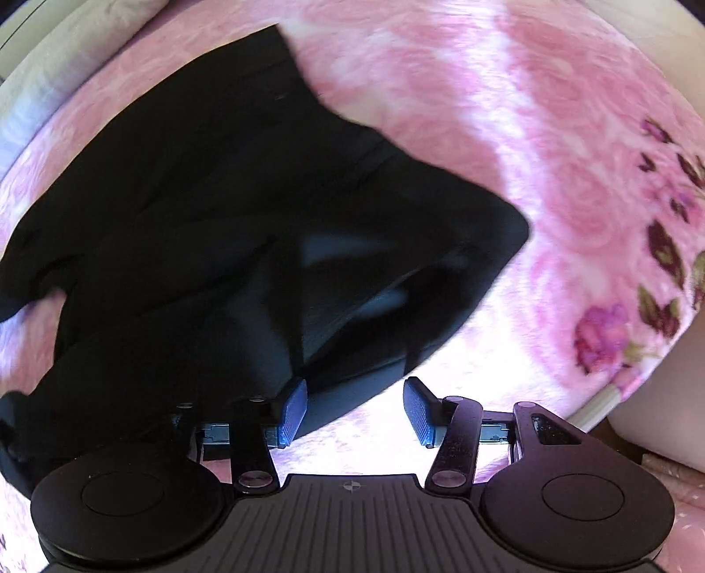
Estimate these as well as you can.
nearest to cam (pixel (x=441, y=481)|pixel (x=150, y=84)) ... pixel (x=441, y=481)
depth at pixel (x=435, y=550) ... 0.037 meters
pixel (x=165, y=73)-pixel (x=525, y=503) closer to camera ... pixel (x=525, y=503)
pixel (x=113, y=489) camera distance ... 0.042 meters
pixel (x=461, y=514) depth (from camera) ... 0.044 meters
